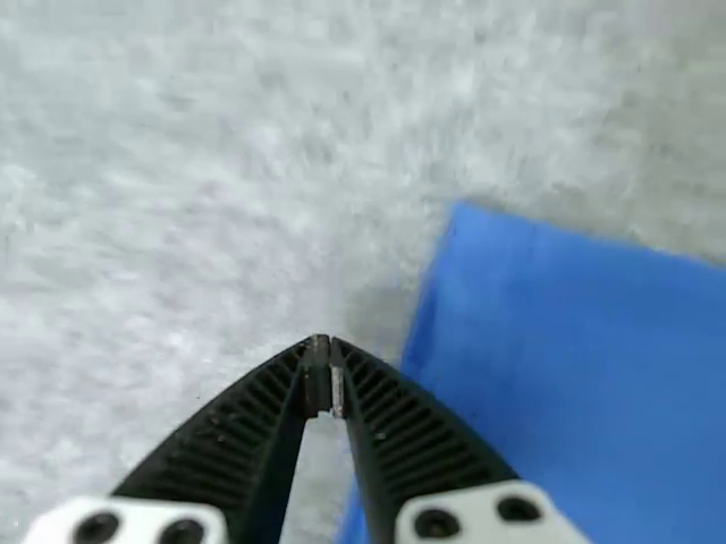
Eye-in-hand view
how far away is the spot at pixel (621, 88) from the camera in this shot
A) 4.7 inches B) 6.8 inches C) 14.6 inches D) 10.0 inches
A)
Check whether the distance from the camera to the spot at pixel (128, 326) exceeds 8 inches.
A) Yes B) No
B)
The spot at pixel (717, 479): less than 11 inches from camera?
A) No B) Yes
B)
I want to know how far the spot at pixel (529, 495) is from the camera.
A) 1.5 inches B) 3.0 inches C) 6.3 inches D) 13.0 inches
B)
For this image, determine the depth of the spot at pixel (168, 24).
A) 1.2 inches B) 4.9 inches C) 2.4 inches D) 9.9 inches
B)
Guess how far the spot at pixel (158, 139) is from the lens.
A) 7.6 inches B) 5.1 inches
B)
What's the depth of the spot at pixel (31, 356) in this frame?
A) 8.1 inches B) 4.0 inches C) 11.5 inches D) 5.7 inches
D)
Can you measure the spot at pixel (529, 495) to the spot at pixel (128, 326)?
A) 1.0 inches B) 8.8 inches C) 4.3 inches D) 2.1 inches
C)
